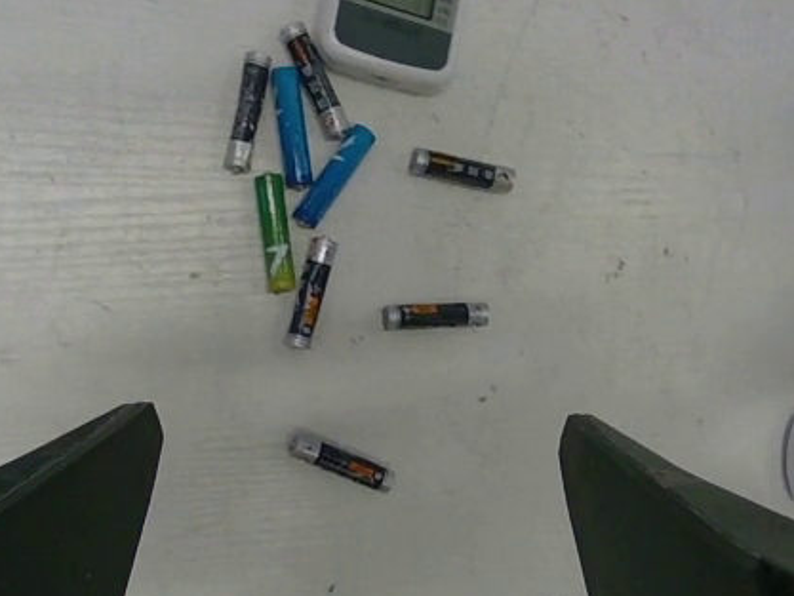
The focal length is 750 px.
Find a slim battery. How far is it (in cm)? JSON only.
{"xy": [254, 86], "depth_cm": 26.9}
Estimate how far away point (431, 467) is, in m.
0.31
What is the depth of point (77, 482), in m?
0.11
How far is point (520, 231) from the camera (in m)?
0.31
